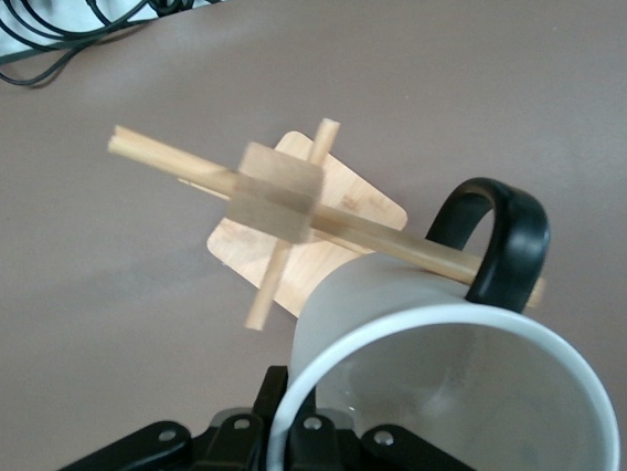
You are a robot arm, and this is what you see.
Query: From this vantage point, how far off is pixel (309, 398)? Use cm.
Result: 12.9
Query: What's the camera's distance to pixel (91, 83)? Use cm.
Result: 48.1
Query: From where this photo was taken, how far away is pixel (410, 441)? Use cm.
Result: 10.7
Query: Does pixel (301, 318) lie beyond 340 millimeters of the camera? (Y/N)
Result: N
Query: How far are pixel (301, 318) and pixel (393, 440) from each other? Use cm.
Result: 6.2
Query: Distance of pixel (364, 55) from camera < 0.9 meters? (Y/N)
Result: Y
